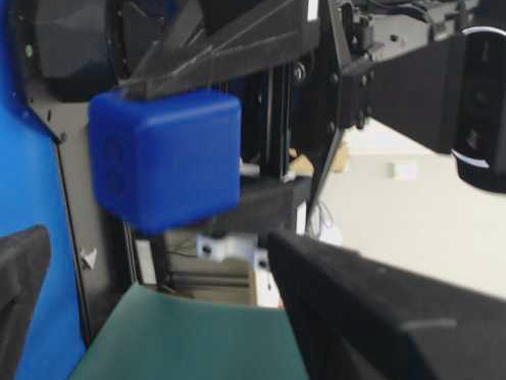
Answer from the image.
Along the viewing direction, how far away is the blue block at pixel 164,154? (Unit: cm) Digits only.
20.9
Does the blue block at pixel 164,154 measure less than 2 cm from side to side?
No.
